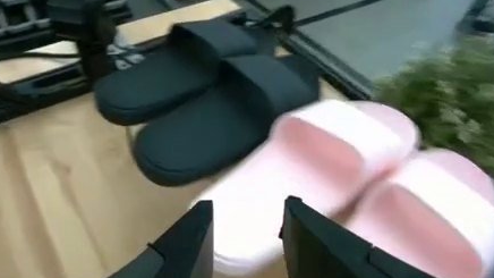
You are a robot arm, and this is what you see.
### What's the grasp width for the strap near 211,41? A rough figure will do. Write numbers in words.
nine centimetres

### Range to the plant near 462,89? A rough figure will do. Write numbers in words.
thirty-eight centimetres

### Measure the strap near 211,41 to the plant near 462,89, straight line. A rough figure will do. Write numbers in words.
twenty-seven centimetres

